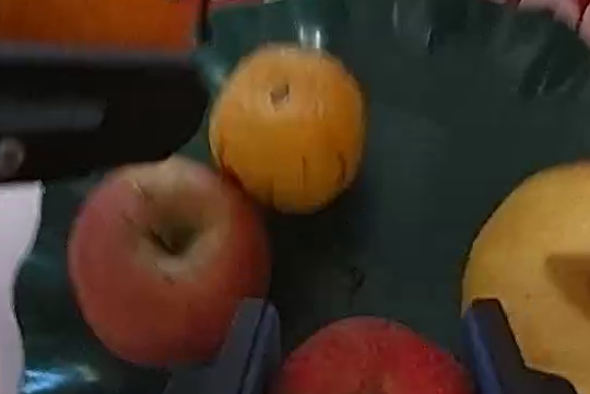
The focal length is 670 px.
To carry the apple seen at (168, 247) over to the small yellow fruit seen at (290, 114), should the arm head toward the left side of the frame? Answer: No
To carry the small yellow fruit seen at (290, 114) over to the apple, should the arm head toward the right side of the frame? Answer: No
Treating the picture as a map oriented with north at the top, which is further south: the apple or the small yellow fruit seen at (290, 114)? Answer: The apple
